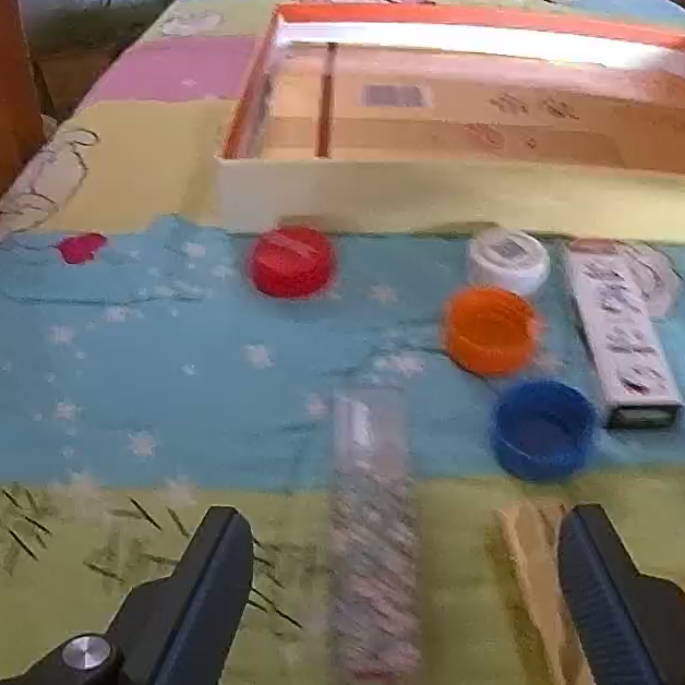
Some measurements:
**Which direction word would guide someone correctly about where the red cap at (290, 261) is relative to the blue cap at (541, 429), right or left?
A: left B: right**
A

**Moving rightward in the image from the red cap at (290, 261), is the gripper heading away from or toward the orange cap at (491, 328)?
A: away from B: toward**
B

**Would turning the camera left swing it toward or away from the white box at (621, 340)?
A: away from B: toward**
A

